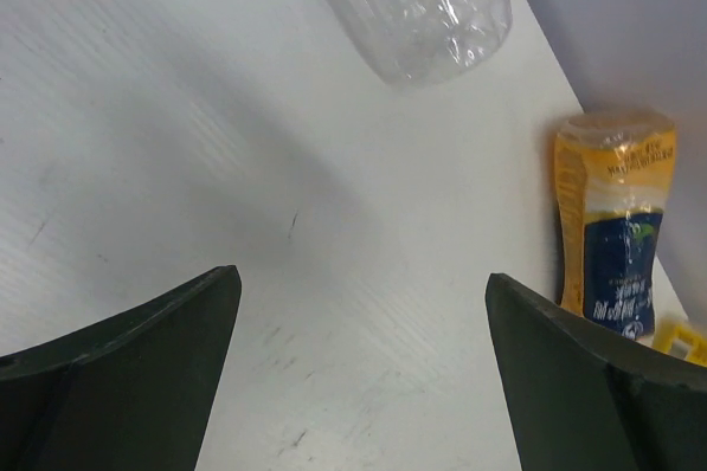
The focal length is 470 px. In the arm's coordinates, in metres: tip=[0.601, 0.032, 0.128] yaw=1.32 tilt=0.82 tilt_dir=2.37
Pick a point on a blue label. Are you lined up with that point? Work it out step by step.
Blue label: at (619, 245)
Going straight down, the gripper lands at: (274, 225)
Gap right in the picture ≈ 0.194 m
Gap up in the picture ≈ -0.019 m
Picture right, in the arm's axes = (cos(yaw), sin(yaw)) = (cos(1.32), sin(1.32)) = (0.248, 0.969)
Picture up, in the arm's axes = (-sin(yaw), cos(yaw)) = (-0.969, 0.248)
Move = gap right × picture right + gap up × picture up = 0.194 × (0.248, 0.969) + (-0.019) × (-0.969, 0.248) = (0.067, 0.183) m
Target = tip + move = (0.601, 0.032) + (0.067, 0.183) = (0.668, 0.215) m
Length of the move = √(0.067² + 0.183²) = 0.195 m
Lined up (within 0.02 m)? 0.195 ≥ 0.02, so no
